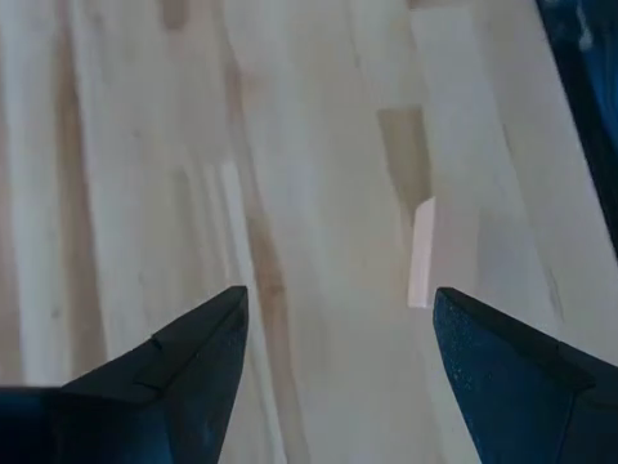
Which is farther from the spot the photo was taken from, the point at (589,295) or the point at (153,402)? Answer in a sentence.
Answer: Comparing the point at (153,402) and the point at (589,295), the more distant object is the point at (589,295).
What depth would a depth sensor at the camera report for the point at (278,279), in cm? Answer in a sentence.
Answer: The point at (278,279) has a depth from the camera of 24.1 centimetres.
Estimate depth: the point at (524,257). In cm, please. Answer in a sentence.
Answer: The depth of the point at (524,257) is 25.4 centimetres.
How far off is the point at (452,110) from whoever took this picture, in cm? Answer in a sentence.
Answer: The range from the camera to the point at (452,110) is 26.9 centimetres.
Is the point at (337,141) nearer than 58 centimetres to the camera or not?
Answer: Yes.
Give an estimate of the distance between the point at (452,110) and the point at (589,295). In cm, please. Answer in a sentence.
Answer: The straight-line distance between the point at (452,110) and the point at (589,295) is 14.3 centimetres.
